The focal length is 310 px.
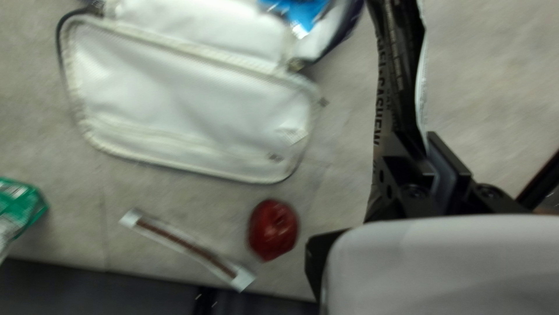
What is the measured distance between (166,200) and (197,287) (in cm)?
22.8

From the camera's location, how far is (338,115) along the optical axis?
38.8cm

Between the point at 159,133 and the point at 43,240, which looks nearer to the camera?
the point at 159,133

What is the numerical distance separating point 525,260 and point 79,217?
0.569 m

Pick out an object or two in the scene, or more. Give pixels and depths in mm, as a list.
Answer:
- dark snack bar (392, 66): 141 mm

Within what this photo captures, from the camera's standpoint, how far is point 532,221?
79 millimetres

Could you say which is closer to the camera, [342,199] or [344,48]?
[344,48]

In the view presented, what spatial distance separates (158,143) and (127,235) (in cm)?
21.9

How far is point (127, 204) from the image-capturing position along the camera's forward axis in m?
0.478

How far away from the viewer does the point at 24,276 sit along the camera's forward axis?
22.60 inches

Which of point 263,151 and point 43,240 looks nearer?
point 263,151

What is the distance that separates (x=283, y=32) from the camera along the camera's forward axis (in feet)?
0.929

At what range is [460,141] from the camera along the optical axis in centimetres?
40.8

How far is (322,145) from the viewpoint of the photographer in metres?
0.413

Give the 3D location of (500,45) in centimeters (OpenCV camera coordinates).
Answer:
(24.0, -12.3, 34.0)

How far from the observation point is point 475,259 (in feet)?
0.228

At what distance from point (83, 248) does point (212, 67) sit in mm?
431

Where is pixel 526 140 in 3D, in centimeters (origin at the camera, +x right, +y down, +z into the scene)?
(32.1, -2.5, 40.7)
